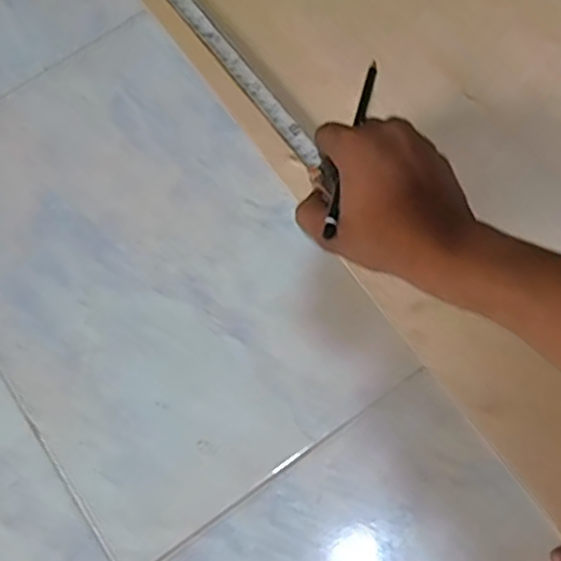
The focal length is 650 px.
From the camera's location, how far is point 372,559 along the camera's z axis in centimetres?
45.8

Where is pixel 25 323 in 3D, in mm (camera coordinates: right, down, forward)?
(-196, 34, 526)

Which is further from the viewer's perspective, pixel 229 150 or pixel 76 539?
pixel 229 150

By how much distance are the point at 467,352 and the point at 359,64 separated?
0.257 m

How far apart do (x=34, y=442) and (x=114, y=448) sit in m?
0.060

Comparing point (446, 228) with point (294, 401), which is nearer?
point (446, 228)

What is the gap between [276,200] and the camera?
530 mm

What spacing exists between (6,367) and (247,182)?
235 millimetres

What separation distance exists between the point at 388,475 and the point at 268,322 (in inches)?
5.81

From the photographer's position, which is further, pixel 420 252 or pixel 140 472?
pixel 140 472

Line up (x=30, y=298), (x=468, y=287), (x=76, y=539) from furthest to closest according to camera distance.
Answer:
(x=30, y=298)
(x=76, y=539)
(x=468, y=287)

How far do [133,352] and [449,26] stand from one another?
0.373m

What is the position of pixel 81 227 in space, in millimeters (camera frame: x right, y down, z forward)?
(-160, -43, 547)

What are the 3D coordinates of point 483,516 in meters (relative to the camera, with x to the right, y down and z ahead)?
(0.147, 0.170, 0.455)

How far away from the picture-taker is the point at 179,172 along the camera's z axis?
1.807 feet

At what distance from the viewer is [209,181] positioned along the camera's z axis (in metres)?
0.545

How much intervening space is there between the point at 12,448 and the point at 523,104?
481 mm

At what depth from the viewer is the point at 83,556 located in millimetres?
477

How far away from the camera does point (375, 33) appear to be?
0.552m

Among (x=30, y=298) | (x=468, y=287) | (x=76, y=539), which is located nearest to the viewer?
(x=468, y=287)

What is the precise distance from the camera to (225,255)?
1.735 feet

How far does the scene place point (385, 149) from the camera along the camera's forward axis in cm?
41.2

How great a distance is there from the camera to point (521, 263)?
37.0 cm
